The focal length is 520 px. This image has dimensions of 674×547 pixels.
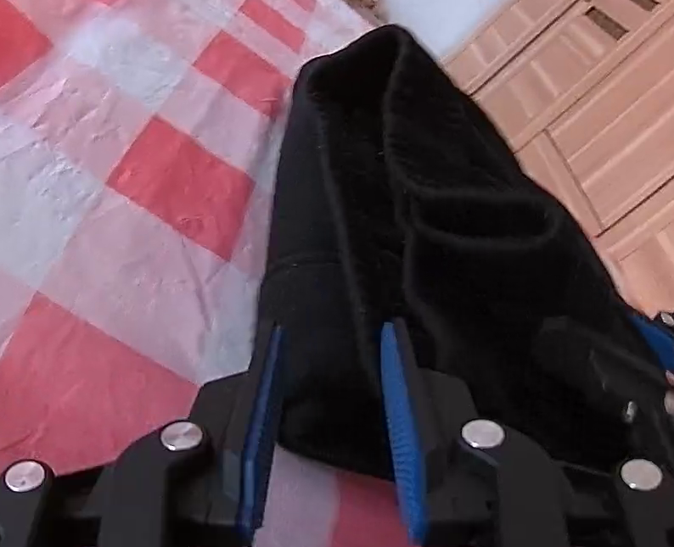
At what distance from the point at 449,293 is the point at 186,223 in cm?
10.2

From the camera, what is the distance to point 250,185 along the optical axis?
23.5cm

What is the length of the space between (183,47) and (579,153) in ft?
3.392

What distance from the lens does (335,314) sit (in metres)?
0.162

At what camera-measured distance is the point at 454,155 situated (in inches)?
7.83

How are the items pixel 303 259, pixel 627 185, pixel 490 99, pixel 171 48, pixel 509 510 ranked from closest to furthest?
pixel 509 510, pixel 303 259, pixel 171 48, pixel 627 185, pixel 490 99

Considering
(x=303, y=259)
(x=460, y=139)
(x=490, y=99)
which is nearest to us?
(x=303, y=259)

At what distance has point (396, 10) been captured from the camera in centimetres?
174.1

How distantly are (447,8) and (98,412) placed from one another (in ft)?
6.390

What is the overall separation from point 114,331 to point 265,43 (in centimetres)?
25.7

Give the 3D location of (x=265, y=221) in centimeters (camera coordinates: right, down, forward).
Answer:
(-3.1, -2.2, 22.8)

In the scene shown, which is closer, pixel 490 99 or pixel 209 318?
pixel 209 318

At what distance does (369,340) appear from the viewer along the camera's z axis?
5.94 inches

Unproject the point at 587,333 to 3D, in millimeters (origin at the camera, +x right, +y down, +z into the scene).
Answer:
(80, 21, 155)

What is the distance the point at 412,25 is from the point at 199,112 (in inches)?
70.50

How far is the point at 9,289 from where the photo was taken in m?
0.130

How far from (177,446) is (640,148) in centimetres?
109.4

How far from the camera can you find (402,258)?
17.3 cm

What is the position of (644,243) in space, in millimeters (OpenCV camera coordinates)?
(552, -39, 828)

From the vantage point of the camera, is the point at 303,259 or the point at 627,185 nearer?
the point at 303,259

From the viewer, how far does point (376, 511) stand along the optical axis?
17.8 centimetres

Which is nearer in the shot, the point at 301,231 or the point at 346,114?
the point at 301,231

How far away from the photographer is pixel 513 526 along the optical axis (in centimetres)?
6.4
